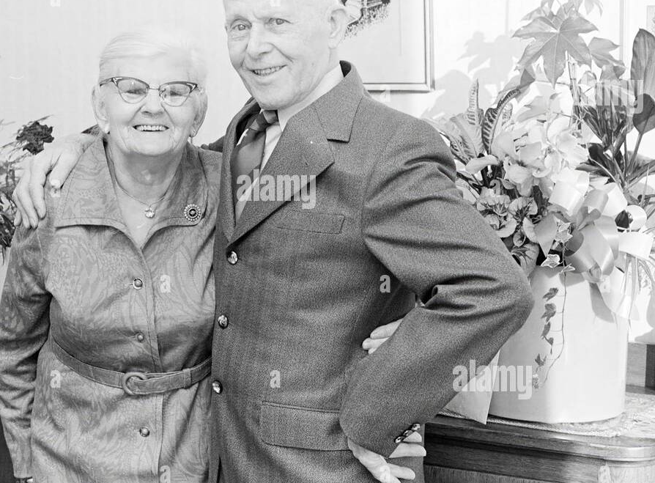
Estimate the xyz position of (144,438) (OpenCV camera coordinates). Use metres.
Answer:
(-0.30, 0.32, 1.60)

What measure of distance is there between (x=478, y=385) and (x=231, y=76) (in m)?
1.16

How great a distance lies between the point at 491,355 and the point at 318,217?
1.03 ft

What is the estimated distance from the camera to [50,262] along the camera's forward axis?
1613 mm

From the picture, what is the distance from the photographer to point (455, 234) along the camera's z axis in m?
1.36

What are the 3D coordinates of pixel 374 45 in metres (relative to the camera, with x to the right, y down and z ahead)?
(0.11, -0.46, 2.35)

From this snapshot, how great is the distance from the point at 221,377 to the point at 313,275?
0.24 meters

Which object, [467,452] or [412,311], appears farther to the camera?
[467,452]

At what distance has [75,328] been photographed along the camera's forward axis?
1.59 meters

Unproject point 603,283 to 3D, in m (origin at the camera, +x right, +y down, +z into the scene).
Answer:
(0.48, 0.07, 1.76)

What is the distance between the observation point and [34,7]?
2.75m

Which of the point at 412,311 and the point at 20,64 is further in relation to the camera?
the point at 20,64

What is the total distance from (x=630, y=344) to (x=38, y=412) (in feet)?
4.05

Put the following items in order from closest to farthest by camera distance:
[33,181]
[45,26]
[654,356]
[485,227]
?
1. [485,227]
2. [33,181]
3. [654,356]
4. [45,26]

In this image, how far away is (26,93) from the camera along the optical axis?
2.79 m

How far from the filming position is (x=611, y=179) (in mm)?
1836

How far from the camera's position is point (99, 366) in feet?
5.31

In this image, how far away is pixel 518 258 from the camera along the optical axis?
1.74 meters

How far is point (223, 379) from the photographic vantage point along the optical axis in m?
1.55

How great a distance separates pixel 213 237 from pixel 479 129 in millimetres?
525

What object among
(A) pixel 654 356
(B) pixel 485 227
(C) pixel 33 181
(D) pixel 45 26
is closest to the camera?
(B) pixel 485 227

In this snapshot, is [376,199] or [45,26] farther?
[45,26]

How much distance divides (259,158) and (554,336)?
0.62m
